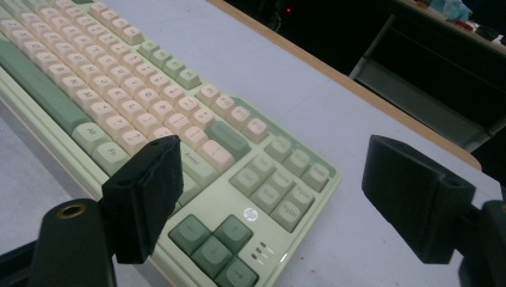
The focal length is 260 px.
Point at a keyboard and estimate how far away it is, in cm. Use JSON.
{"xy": [104, 93], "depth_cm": 21.1}
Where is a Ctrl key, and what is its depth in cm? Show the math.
Pixel: (110, 156)
Endpoints: (100, 166), (118, 147)
Apparent size = sqrt((118 - 100)^2 + (166 - 147)^2) = 26 px
Physical size: about 1.7 cm
Distance from the camera = focal length * physical size / apparent size = 260 * 1.7 / 26 = 17.0 cm
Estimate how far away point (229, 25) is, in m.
0.456
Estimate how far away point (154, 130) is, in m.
0.196
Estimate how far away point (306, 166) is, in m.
0.214
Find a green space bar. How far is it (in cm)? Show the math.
Pixel: (37, 85)
Endpoints: (31, 95), (48, 78)
Apparent size = sqrt((48 - 31)^2 + (95 - 78)^2) = 24 px
Physical size: about 1.7 cm
Distance from the camera = focal length * physical size / apparent size = 260 * 1.7 / 24 = 18.4 cm
